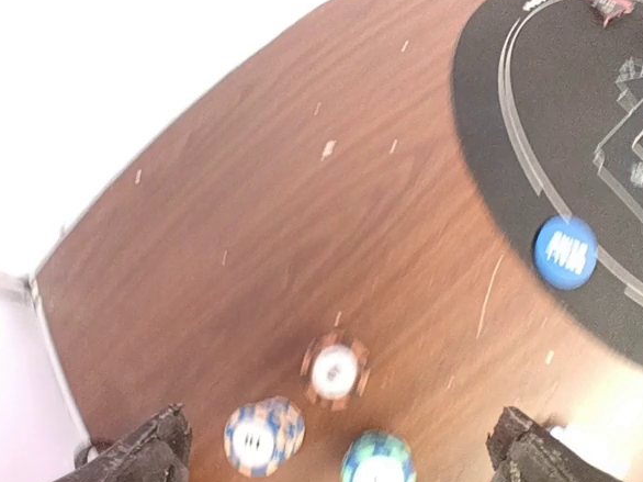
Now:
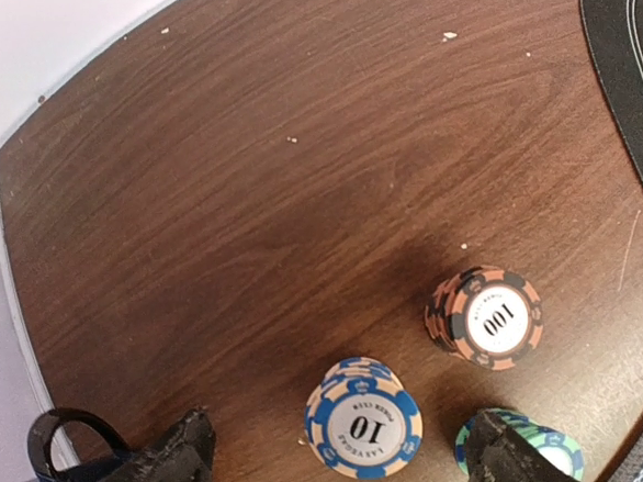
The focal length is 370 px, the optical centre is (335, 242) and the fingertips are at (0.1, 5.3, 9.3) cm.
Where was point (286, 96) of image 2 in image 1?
[217, 222]
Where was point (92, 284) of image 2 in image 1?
[113, 365]
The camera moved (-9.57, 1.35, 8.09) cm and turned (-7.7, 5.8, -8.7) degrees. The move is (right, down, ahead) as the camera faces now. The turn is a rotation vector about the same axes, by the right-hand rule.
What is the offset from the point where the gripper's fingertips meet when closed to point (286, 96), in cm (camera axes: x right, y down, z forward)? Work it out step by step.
In image 1: (217, 222)
Lens distortion: small
With the camera's turn undone = (217, 222) rotated by (7.7, -5.8, 8.7) degrees = (180, 148)
Shift in x = 180 - 286 = -106 px
Pixels from centre = 180 - 335 = -155 px
Depth = (focal length * move right - pixels from centre * move ahead) / shift = (370 * (-9.57) - (-155) * 8.09) / (-106) = (-3540.9 - (-1253.95)) / (-106) = -2286.95 / (-106) = 21.6 cm
Right of the camera ~ -3.0 cm
Down from the camera ~ -9.1 cm
From the fingertips = (right, down, depth) - fingertips = (-3.0, -9.1, 21.6) - (0.1, 5.3, 9.3) = (-3.1, -14.4, 12.3) cm
Would the fingertips close on that exact spot? no
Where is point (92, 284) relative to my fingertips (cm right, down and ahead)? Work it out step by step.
In image 1: (113, 365)
Lens distortion: too large to triangulate
Estimated depth ~ 19.9 cm
Right of the camera ~ -15.4 cm
Down from the camera ~ 2.7 cm
From the fingertips = (right, down, depth) - fingertips = (-15.4, 2.7, 19.9) - (0.1, 5.3, 9.3) = (-15.5, -2.6, 10.6) cm
Would the fingertips close on that exact spot? no
